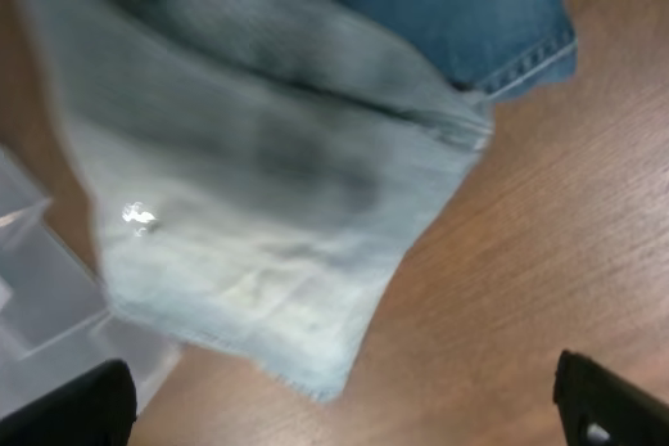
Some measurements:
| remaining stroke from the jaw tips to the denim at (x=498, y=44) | 16.8 centimetres |
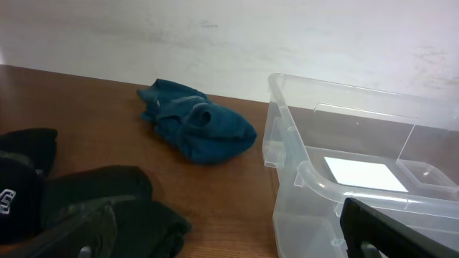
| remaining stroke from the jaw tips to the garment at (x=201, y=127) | 25.0 centimetres |
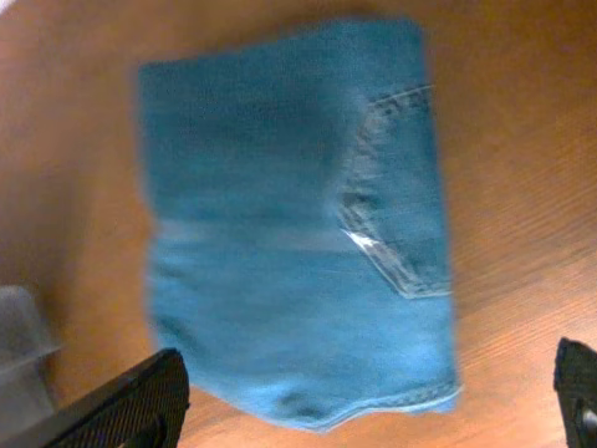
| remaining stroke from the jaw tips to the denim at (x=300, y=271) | 15.7 centimetres |
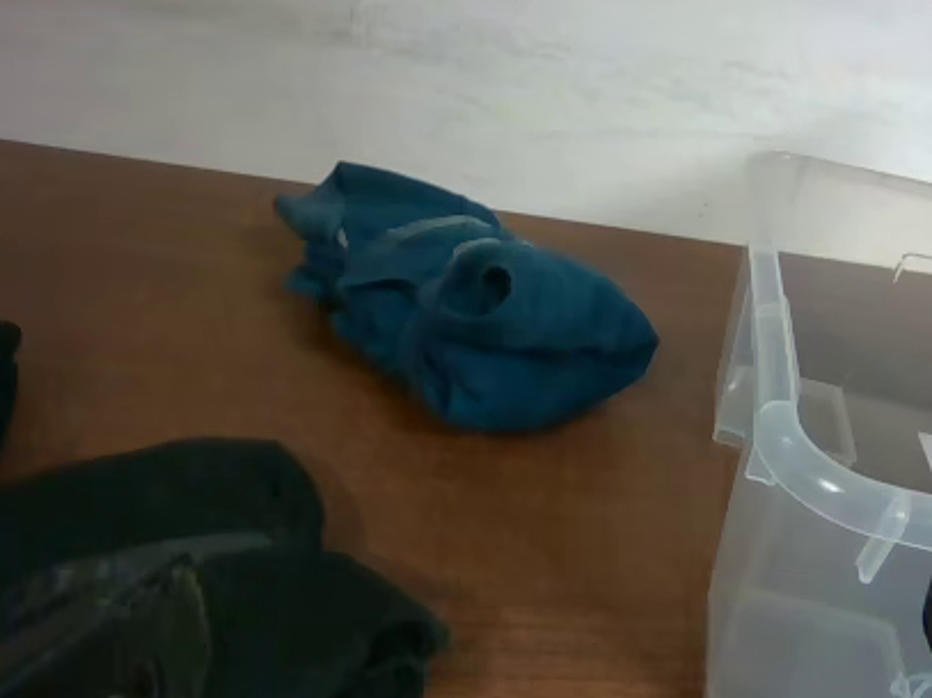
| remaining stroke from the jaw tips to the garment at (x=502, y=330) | 25.0 centimetres |
